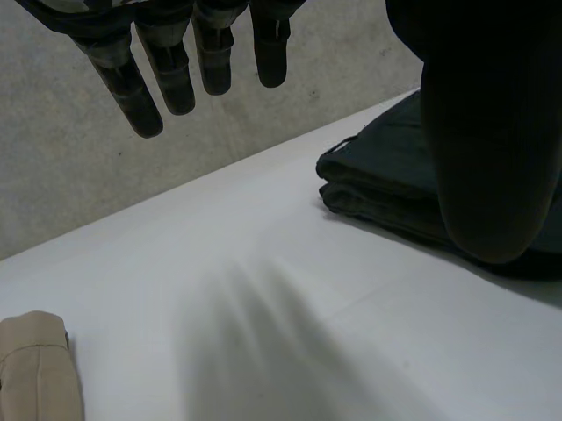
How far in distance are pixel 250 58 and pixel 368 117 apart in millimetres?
273

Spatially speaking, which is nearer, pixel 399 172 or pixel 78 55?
pixel 399 172

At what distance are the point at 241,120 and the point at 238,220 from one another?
13.87 inches

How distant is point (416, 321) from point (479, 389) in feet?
0.168

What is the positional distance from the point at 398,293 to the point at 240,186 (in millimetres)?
370

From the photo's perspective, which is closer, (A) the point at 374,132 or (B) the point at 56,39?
(A) the point at 374,132

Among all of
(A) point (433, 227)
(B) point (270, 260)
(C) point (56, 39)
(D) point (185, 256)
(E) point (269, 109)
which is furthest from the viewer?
(E) point (269, 109)

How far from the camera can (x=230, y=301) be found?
0.287 meters

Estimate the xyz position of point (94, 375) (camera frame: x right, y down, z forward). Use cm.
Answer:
(-14.1, 12.3, 25.8)

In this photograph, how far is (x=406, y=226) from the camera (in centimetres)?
28.7

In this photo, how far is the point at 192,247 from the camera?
40.4cm

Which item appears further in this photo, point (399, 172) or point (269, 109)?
point (269, 109)

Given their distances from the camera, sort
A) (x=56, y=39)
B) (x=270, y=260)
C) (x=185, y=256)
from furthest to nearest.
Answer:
(x=56, y=39) > (x=185, y=256) > (x=270, y=260)

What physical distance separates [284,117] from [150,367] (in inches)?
23.76

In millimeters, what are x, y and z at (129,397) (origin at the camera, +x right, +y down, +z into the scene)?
(-102, 124, 229)

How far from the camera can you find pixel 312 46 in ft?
2.391

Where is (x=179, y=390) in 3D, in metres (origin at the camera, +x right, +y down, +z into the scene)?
(-0.066, 0.115, 0.221)

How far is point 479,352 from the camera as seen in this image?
183 mm

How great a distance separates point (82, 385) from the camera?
0.254 metres

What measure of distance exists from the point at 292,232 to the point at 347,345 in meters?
0.160

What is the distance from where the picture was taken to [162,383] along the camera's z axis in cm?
23.1

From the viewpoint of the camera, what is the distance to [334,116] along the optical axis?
0.793 meters

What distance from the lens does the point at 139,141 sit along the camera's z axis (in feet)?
2.147
